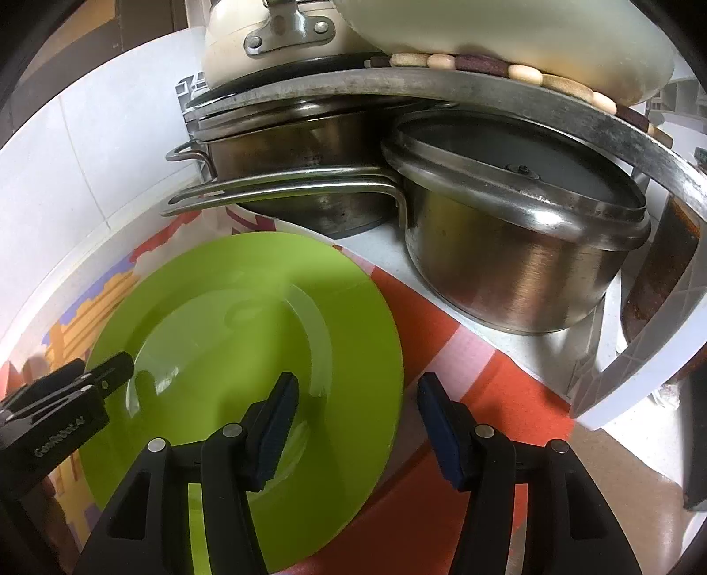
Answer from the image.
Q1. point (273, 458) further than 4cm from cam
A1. Yes

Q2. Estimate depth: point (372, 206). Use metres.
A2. Looks like 0.191m.

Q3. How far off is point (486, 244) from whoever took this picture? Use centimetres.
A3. That's 10.2cm.

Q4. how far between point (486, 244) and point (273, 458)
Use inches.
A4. Around 4.5in, point to point.

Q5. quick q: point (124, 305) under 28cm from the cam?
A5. Yes

